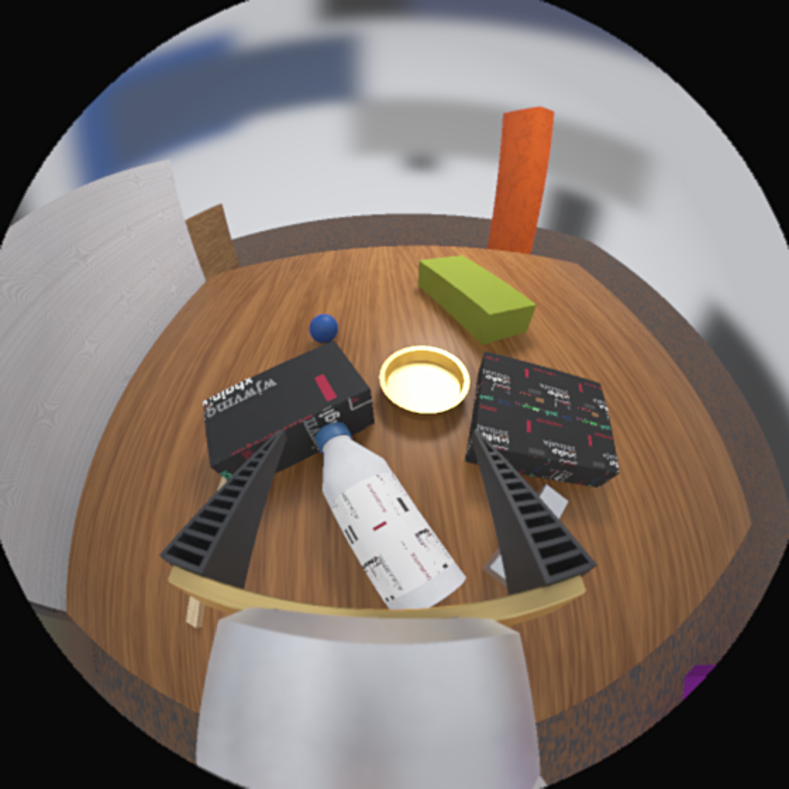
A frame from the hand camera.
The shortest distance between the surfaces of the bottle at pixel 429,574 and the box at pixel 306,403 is 0.005 meters.
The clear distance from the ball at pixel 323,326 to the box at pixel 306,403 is 0.058 meters.
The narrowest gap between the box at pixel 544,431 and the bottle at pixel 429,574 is 0.068 meters.
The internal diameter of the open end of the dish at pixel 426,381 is 0.086 meters.
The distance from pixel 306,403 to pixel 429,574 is 0.159 meters.
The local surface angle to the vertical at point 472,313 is 0°.
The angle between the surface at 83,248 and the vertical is 0°.
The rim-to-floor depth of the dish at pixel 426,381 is 0.016 meters.
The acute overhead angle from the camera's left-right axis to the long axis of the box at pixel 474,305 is 66°.
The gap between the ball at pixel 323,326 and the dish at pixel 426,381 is 0.089 meters.
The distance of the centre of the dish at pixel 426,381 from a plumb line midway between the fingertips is 0.138 meters.
